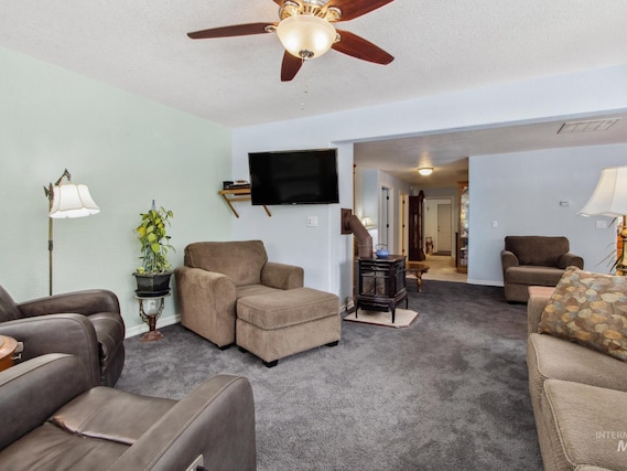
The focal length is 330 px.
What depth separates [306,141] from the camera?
3.74 metres

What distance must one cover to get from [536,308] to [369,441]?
1295 mm

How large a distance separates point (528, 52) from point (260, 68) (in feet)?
6.20

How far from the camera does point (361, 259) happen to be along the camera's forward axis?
11.7 ft

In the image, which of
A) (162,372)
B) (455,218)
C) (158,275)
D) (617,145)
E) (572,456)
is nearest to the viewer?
(572,456)

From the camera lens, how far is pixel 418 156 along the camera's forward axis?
5536mm

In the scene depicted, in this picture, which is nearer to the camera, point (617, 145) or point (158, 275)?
point (158, 275)

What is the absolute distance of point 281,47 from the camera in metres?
2.24

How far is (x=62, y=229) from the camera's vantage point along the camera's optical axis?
8.73ft

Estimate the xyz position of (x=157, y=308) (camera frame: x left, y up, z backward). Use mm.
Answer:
(1416, -660, -3059)

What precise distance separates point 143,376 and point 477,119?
131 inches

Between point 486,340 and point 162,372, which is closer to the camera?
point 162,372

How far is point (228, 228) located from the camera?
422cm

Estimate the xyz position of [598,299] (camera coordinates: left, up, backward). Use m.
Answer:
(-1.45, -0.32, -1.64)

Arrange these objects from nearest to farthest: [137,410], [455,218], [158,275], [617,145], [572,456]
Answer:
[572,456]
[137,410]
[158,275]
[617,145]
[455,218]

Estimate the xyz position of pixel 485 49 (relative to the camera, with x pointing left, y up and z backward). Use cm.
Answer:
(-115, 125, -219)

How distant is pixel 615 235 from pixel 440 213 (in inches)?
243

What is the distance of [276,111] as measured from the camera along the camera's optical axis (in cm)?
354

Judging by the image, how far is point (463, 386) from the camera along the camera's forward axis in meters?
2.15

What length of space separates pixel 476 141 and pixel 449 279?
2656 millimetres

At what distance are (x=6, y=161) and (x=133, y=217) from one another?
98 cm

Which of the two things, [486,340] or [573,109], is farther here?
[486,340]

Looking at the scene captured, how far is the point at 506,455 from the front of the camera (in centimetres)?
150
